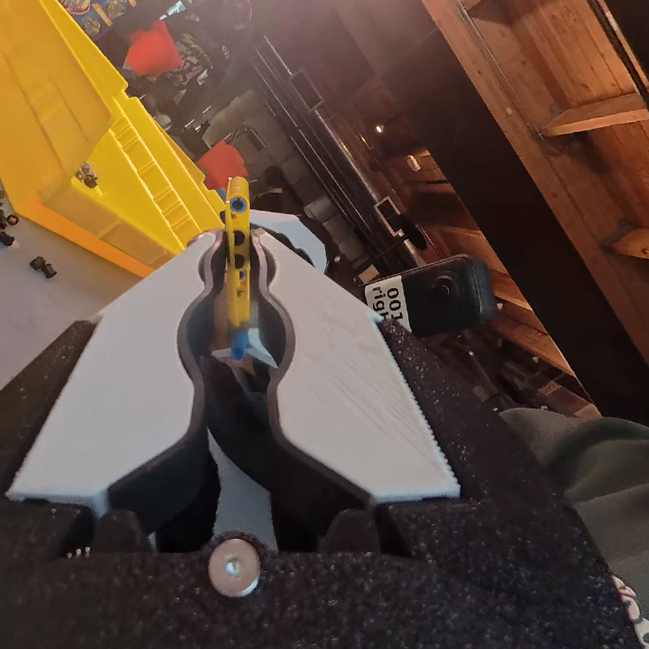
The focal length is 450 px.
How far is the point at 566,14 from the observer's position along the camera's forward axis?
10.861 ft

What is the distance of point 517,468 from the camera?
7.6 centimetres

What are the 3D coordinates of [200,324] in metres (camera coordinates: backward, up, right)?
(-0.096, 0.001, -0.028)

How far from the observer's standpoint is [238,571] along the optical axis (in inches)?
2.15

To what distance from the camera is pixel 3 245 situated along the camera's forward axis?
0.820 feet

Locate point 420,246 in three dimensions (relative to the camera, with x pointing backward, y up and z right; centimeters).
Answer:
(-488.1, 86.0, 92.0)

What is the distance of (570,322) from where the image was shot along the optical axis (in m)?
4.610

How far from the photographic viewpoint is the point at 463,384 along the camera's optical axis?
0.089 meters

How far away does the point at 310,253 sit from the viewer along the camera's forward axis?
25.9 centimetres

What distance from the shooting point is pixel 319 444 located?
74 millimetres

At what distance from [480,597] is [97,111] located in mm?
325

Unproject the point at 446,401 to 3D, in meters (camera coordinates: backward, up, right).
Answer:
(-0.085, -0.012, 0.020)

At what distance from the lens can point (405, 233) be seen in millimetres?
4877
